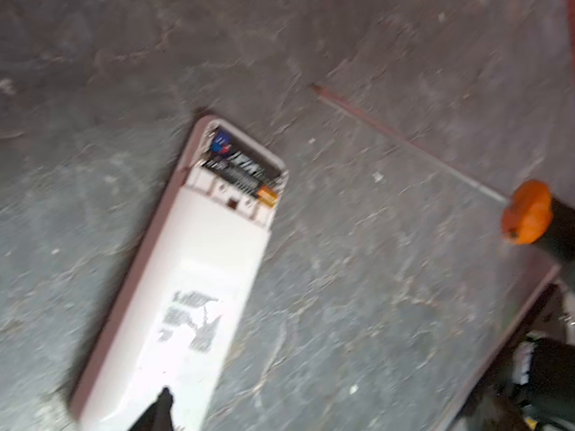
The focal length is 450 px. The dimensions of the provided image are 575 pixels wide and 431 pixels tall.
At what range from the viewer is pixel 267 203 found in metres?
0.229

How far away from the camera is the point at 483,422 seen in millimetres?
92

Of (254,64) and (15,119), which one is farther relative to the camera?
(254,64)

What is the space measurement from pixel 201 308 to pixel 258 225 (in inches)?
1.73

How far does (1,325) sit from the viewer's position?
0.177 meters

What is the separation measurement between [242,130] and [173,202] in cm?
5.5

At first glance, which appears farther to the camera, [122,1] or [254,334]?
[254,334]

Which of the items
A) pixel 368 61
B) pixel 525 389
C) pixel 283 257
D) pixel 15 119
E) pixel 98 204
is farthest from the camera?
pixel 525 389

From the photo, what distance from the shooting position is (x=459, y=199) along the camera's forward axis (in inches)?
14.35

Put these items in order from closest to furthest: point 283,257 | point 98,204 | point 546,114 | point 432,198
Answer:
point 98,204 → point 283,257 → point 432,198 → point 546,114

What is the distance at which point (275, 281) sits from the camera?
25.3cm

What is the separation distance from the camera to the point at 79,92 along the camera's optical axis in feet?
0.606

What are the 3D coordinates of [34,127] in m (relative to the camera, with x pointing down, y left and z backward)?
(-0.032, 0.094, -0.177)

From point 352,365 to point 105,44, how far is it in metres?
0.220

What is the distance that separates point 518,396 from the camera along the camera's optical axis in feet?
1.371

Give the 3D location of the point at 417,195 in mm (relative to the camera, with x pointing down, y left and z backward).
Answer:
(-15, -96, -328)

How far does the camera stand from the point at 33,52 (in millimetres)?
174

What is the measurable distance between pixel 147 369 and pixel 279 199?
0.092 m

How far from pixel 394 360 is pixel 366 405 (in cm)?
3.4

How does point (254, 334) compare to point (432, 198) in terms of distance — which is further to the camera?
point (432, 198)

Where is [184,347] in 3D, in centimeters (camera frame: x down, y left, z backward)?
(5.0, 4.2, -20.3)

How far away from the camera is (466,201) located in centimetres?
37.0

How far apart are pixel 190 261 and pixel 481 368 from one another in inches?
12.08
